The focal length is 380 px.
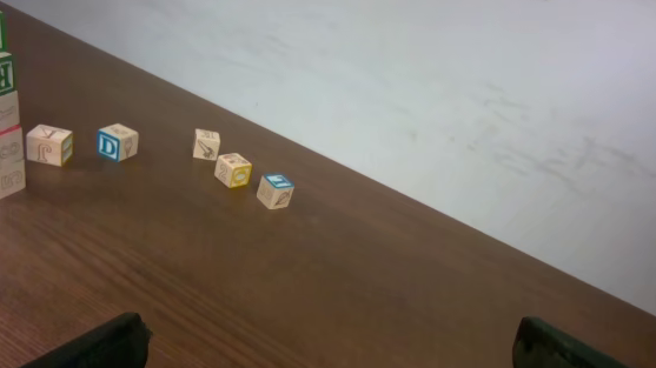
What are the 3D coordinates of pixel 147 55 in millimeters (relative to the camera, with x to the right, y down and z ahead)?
(-332, -237, 708)

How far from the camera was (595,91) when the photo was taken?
1.627 feet

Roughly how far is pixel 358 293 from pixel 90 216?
0.868 feet

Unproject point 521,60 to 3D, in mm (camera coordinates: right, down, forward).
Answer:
(259, -166, 513)

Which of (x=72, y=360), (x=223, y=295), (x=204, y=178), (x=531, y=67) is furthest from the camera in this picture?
(x=531, y=67)

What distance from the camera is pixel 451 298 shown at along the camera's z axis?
428 mm

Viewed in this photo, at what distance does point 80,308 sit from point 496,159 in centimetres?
53.5

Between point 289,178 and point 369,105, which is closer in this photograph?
point 289,178

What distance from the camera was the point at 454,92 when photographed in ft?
1.821

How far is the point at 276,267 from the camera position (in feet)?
1.229

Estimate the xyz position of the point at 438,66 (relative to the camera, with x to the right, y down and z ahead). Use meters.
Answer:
(0.159, -0.168, 0.551)

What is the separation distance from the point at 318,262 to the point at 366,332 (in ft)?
0.301

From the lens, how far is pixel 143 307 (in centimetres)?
28.6

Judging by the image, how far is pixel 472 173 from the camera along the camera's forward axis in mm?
584

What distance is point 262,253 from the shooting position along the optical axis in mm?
385

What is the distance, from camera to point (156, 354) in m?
0.257

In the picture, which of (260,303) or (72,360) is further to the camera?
(260,303)

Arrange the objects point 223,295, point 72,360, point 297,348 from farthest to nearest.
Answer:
point 223,295
point 297,348
point 72,360

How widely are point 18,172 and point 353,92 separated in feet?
1.427

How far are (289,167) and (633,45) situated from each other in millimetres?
469

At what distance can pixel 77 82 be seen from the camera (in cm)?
58.2

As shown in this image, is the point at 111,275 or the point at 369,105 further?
the point at 369,105

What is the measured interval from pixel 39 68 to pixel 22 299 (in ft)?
1.528
